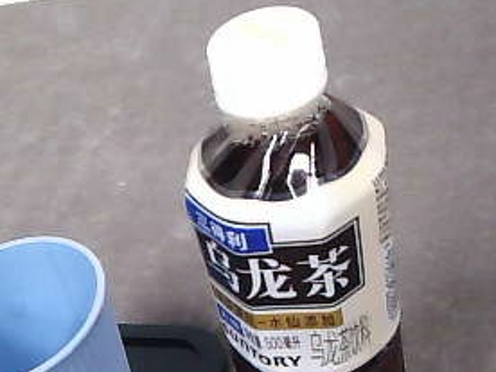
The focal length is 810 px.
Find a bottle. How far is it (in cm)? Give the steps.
Position in the image: (288, 214)
Edges: (208, 274), (392, 256)
Size in pixels = sqrt((392 - 208)^2 + (274 - 256)^2) = 185 px
Physical size ≈ 5.5 cm
Depth = focal length * physical size / size in pixels = 810 * 5.5 / 185 = 24.1 cm
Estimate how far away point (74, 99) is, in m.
0.631
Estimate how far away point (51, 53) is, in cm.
69.4
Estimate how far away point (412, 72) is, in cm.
53.4
